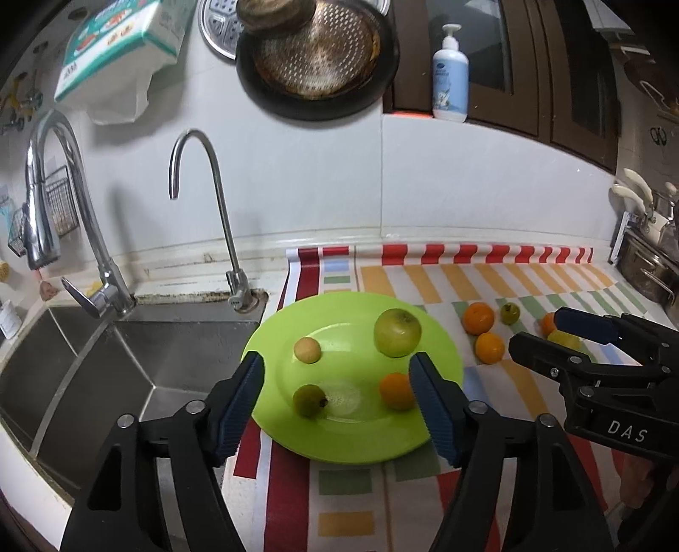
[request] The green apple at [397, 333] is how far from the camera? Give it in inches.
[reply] 9 in.
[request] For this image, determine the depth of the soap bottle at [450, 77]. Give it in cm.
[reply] 28 cm.
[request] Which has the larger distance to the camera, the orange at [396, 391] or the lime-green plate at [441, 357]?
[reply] The lime-green plate.
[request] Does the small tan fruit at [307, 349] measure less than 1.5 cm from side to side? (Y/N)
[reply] N.
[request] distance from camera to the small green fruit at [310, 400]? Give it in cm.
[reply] 20 cm.
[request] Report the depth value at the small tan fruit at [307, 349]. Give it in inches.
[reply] 10 in.
